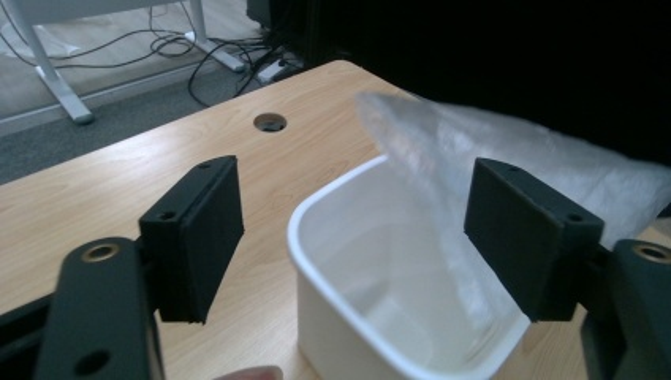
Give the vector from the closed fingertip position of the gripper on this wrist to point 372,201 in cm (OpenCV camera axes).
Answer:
(2.2, 1.3, 14.2)

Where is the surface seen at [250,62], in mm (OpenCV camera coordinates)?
(-451, -680, 1827)

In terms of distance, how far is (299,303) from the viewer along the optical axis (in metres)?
0.23

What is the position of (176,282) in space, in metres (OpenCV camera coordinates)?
(-0.036, 0.021, 0.078)

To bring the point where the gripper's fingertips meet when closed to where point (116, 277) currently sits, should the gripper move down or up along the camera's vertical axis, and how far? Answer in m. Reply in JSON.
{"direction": "down", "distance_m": 0.021}

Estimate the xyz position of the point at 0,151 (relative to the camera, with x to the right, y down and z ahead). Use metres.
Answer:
(-1.231, -0.143, 1.256)

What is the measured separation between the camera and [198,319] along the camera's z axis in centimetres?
8.1

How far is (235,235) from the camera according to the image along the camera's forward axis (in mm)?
107

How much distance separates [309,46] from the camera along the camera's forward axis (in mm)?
1623

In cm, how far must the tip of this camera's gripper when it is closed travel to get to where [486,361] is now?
10.8

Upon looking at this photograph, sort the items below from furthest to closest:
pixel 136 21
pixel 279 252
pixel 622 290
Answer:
pixel 136 21 > pixel 279 252 > pixel 622 290

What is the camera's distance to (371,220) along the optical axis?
264mm

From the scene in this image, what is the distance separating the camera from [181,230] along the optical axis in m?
0.07

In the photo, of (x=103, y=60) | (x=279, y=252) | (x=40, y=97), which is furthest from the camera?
(x=103, y=60)

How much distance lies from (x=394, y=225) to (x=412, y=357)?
120mm

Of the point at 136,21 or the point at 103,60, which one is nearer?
the point at 103,60

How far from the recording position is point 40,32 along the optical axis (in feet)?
5.43

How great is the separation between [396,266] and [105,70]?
191.7 centimetres

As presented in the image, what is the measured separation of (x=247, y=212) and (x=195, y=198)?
0.31m

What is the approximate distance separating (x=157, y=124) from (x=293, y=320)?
1.42 metres

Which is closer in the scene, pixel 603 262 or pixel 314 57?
pixel 603 262

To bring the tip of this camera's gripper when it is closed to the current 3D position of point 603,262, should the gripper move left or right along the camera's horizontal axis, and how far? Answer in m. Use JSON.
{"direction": "right", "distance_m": 0.053}

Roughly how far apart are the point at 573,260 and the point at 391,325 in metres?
0.26

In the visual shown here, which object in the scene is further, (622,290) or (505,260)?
(505,260)

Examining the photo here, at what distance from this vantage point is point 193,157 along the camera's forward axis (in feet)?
1.44

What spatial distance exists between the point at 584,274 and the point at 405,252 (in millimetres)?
223

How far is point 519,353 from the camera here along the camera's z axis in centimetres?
31.0
